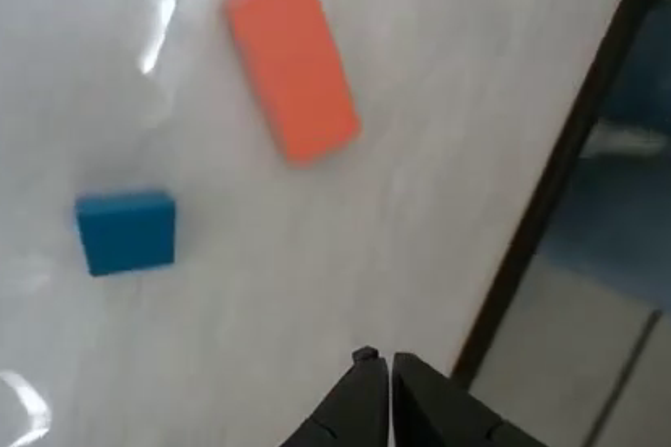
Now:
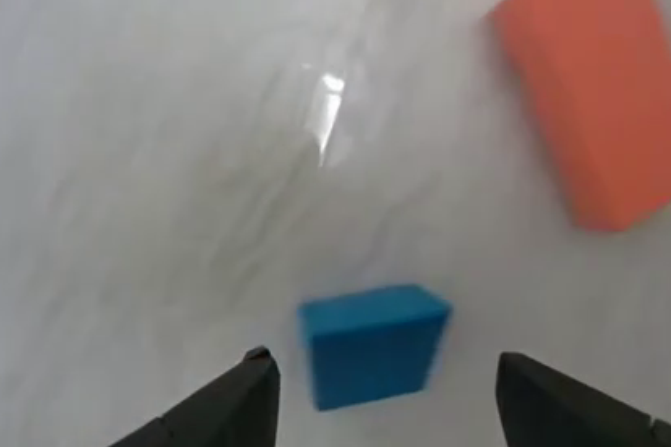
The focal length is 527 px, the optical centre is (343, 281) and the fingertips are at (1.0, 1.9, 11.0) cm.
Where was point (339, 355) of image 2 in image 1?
[102, 234]
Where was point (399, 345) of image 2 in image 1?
[147, 228]
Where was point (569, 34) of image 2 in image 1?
[269, 26]
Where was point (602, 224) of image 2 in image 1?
[292, 155]
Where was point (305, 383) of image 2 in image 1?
[82, 254]
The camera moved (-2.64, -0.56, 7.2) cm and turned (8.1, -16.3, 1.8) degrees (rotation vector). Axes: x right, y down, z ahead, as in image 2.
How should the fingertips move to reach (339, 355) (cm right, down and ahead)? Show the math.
Match in image 1: (102, 234)
Lens distortion: small
Without the rotation = (102, 234) rotated by (-8.1, 16.3, -1.8) degrees = (267, 315)
Parallax in x = 267 - 339 = -72 px
Pixels from centre = 267 - 343 = -76 px
Depth = (focal length · move right - pixels from centre · move ahead) / parallax = (527 · (-2.64) - (-76) · 7.2) / (-72) = (-1391.28 - (-547.2)) / (-72) = -844.08 / (-72) = 11.7 cm
Right of the camera = (x - centre x) · depth / focal length = (339 - 343) · 11.7 / 527 = -0.1 cm
Down from the camera = (y - centre y) · depth / focal length = (355 - 281) · 11.7 / 527 = 1.6 cm
From the fingertips = (right, down, depth) - fingertips = (-0.1, 1.6, 11.7) - (1.0, 1.9, 11.0) = (-1.1, -0.3, 0.7) cm
Between the fingers? maybe
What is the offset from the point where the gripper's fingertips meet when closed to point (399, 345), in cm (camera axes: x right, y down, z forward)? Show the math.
Match in image 1: (147, 228)
Lens distortion: small
Without the rotation = (147, 228) rotated by (-8.1, 16.3, -1.8) degrees = (305, 308)
Parallax in x = 305 - 399 = -94 px
Pixels from centre = 305 - 343 = -38 px
Depth = (focal length · move right - pixels from centre · move ahead) / parallax = (527 · (-2.64) - (-38) · 7.2) / (-94) = (-1391.28 - (-273.6)) / (-94) = -1117.68 / (-94) = 11.9 cm
Right of the camera = (x - centre x) · depth / focal length = (399 - 343) · 11.9 / 527 = 1.3 cm
Down from the camera = (y - centre y) · depth / focal length = (345 - 281) · 11.9 / 527 = 1.4 cm
From the fingertips = (right, down, depth) - fingertips = (1.3, 1.4, 11.9) - (1.0, 1.9, 11.0) = (0.3, -0.5, 0.9) cm
Between the fingers? maybe
